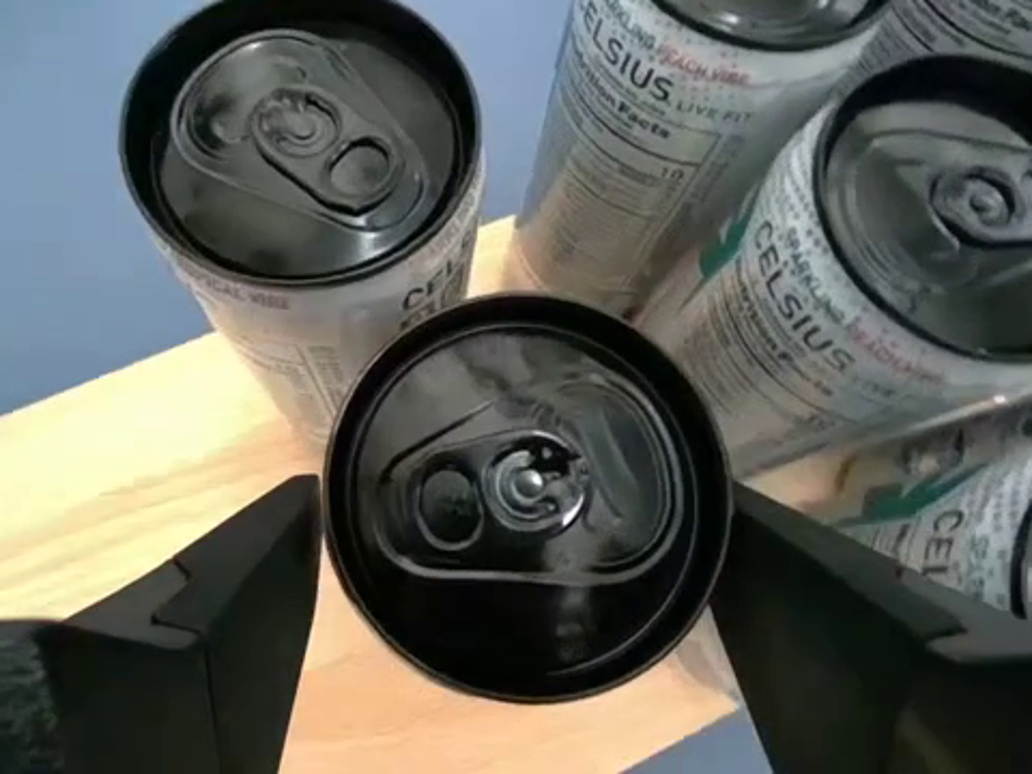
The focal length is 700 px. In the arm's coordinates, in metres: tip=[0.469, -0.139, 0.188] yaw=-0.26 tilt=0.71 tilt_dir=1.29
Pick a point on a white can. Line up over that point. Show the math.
White can: at (514, 497)
Going straight down, the gripper lands at: (515, 509)
Error right in the image: about -0.002 m
Error up in the image: about -0.003 m
Image right, in the arm's axes = (cos(yaw), sin(yaw)) = (cos(-0.26), sin(-0.26)) = (0.966, -0.257)
Image up, in the arm's axes = (-sin(yaw), cos(yaw)) = (0.257, 0.966)
Move = error right * image right + error up * image up = -0.002 * (0.966, -0.257) + (-0.003) * (0.257, 0.966) = (-0.003, -0.002) m
New position = tip + move = (0.469, -0.139) + (-0.003, -0.002) = (0.466, -0.141) m
Length of the move = sqrt((-0.003)^2 + (-0.002)^2) = 0.004 m
Lined up already (within 0.02 m)? 0.004 < 0.02, so yes
